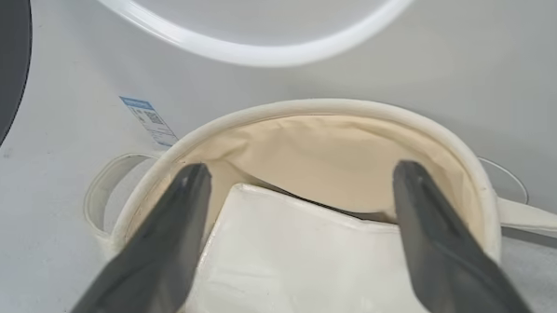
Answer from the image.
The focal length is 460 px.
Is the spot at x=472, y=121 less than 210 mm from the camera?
no
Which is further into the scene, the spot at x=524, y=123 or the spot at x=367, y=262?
spot at x=367, y=262
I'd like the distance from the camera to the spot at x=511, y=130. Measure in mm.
349
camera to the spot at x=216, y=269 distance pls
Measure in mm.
461
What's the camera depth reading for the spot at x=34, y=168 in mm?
929
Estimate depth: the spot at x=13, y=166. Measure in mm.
963
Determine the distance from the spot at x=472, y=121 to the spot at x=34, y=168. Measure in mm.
853
